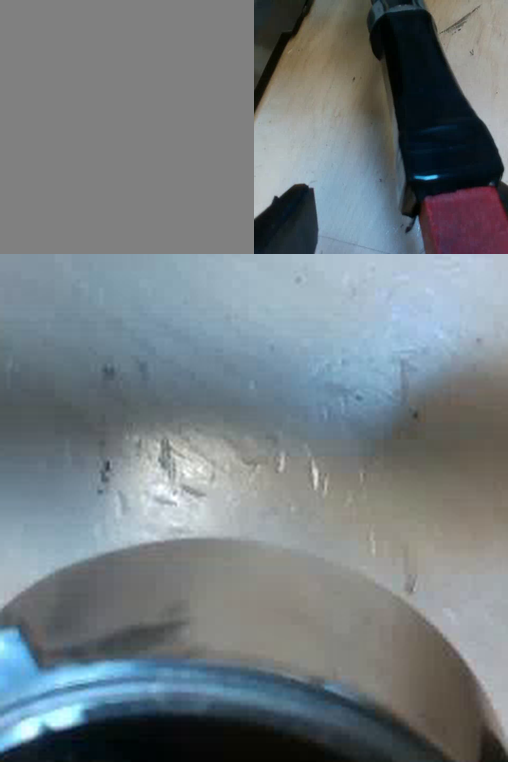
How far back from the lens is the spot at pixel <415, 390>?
The photo places the spot at pixel <415, 390> at a depth of 264 mm.

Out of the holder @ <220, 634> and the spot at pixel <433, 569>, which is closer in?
Depth-wise, of the holder @ <220, 634> and the spot at pixel <433, 569>, the nearer is the holder @ <220, 634>.

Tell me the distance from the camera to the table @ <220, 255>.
From the look of it, the table @ <220, 255> is 269 mm from the camera.

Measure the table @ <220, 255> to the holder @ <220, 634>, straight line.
The real-world distance between the table @ <220, 255> and the holder @ <220, 634> is approximately 181 mm.

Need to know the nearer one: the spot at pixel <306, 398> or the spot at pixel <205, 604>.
Of the spot at pixel <306, 398> and the spot at pixel <205, 604>, the one in front from the camera's view is the spot at pixel <205, 604>.

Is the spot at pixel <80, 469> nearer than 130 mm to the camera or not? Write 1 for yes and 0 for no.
0

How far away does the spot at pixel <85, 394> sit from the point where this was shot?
The distance from the camera to the spot at pixel <85, 394> comes out to 281 mm.

